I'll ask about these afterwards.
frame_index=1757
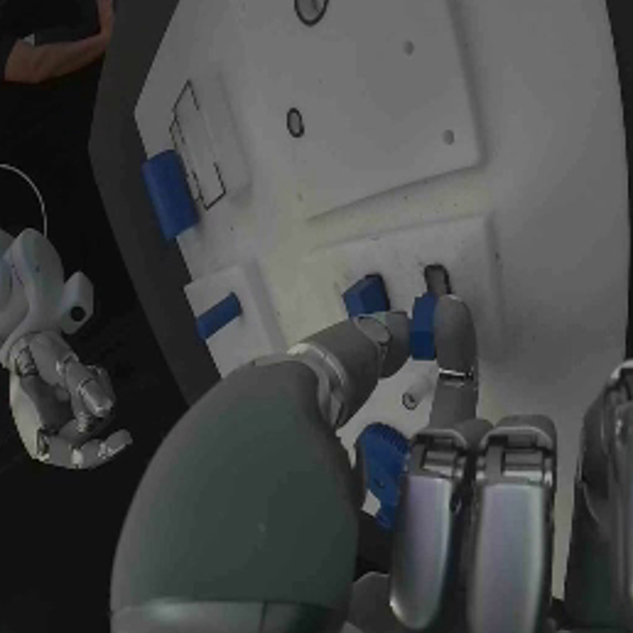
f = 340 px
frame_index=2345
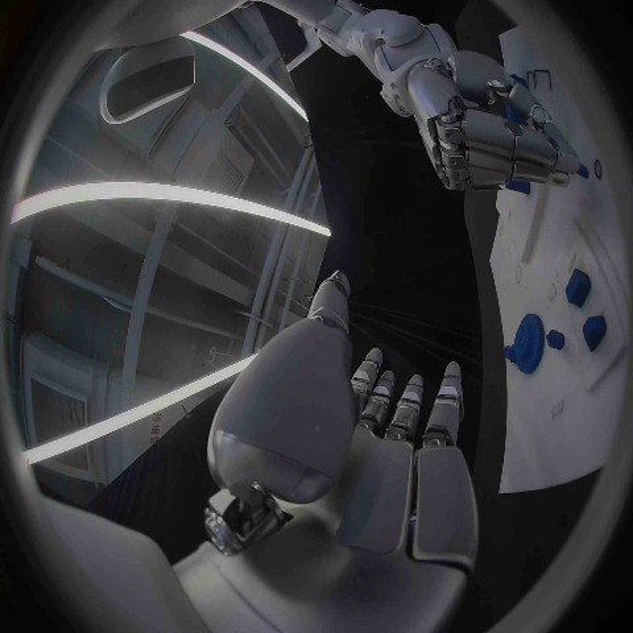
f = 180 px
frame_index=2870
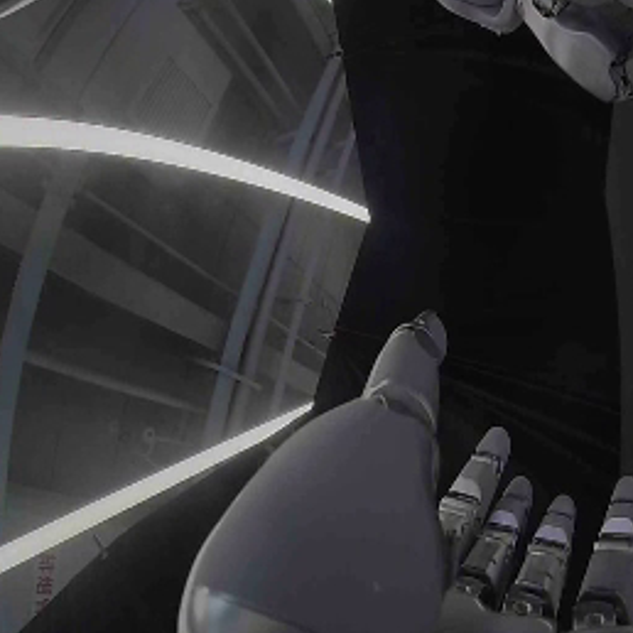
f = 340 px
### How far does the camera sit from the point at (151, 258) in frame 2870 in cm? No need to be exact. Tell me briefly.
239 cm from the camera.

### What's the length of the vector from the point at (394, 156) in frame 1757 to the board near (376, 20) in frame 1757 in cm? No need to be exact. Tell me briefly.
About 4 cm, straight-line.

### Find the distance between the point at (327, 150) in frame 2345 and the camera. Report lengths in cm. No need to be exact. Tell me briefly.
It's 137 cm away.

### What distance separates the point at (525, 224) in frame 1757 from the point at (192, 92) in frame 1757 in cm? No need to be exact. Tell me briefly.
Looks like 20 cm.

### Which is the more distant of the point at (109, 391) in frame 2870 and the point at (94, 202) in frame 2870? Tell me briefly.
Farther: the point at (109, 391) in frame 2870

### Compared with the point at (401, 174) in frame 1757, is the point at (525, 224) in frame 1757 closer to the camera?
Yes

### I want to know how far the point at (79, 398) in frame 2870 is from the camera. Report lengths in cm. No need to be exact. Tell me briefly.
The depth is 216 cm.

